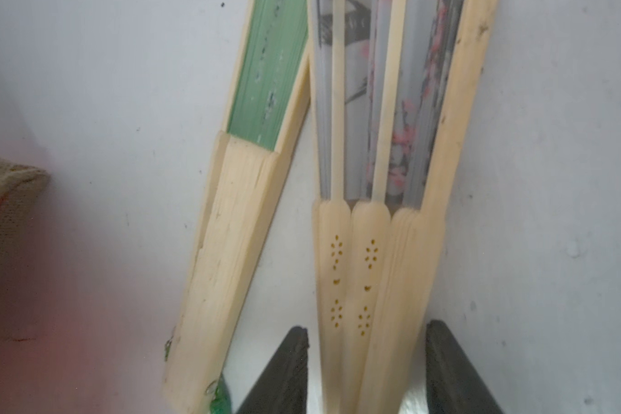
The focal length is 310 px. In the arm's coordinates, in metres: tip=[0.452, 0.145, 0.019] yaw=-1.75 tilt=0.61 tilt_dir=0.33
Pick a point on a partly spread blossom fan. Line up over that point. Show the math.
Partly spread blossom fan: pixel (380, 98)
Where the gripper would land: (349, 341)
Offset right in the image ≈ 0.011 m
Offset up in the image ≈ 0.068 m
Image right, in the arm's axes = (cos(yaw), sin(yaw)) = (cos(-1.75), sin(-1.75)) = (-0.178, -0.984)
Image up, in the arm's axes = (-sin(yaw), cos(yaw)) = (0.984, -0.178)
Move = offset right · image right + offset up · image up = 0.011 · (-0.178, -0.984) + 0.068 · (0.984, -0.178) = (0.065, -0.023) m
Goal = tip + move = (0.452, 0.145) + (0.065, -0.023) = (0.517, 0.122) m
Distance to move = √(0.065² + (-0.023)²) = 0.069 m
Already lined up (within 0.02 m)? 0.069 ≥ 0.02, so no
